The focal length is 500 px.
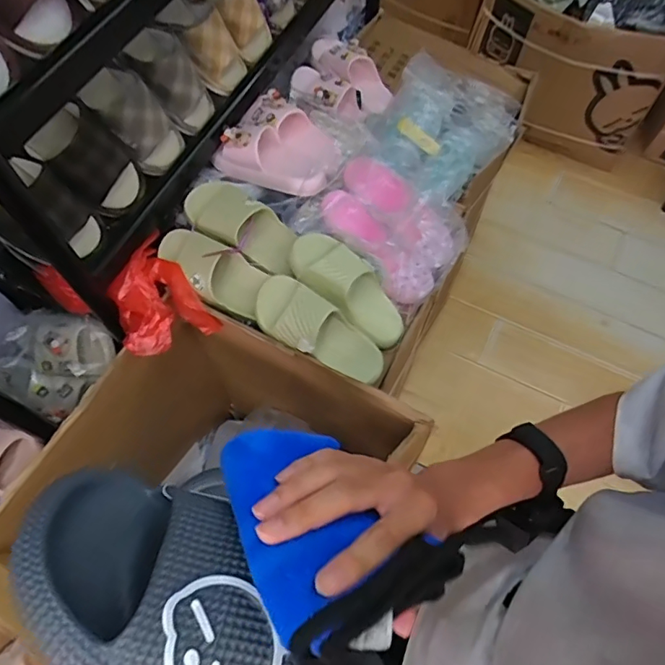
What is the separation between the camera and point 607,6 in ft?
5.212

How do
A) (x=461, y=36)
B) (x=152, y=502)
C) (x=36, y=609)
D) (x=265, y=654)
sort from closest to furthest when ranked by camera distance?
(x=36, y=609) → (x=265, y=654) → (x=152, y=502) → (x=461, y=36)

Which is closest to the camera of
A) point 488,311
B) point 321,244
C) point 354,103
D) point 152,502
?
point 152,502

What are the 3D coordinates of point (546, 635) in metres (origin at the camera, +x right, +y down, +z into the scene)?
(0.153, 0.216, 0.347)

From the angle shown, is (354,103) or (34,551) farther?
(354,103)

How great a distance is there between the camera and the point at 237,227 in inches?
32.18

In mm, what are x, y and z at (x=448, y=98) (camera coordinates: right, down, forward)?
(233, -465, 1011)

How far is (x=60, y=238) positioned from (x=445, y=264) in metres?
0.614

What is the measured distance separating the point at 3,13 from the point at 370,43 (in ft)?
3.301

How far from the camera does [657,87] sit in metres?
1.702

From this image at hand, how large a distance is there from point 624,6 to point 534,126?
519 millimetres

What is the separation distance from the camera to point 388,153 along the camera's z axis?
89.6 cm

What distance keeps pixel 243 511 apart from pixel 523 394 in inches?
60.63

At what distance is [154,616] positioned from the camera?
0.242 metres

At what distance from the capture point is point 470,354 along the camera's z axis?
1.717m

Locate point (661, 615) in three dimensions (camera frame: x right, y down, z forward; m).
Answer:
(0.186, 0.160, 0.274)

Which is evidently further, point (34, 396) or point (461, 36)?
point (461, 36)

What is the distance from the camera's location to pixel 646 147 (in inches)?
76.70

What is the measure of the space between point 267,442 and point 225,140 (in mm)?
701

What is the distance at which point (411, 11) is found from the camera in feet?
7.392

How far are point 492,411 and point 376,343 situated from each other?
95.5 cm

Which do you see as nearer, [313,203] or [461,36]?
[313,203]

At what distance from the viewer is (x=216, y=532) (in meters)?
0.289
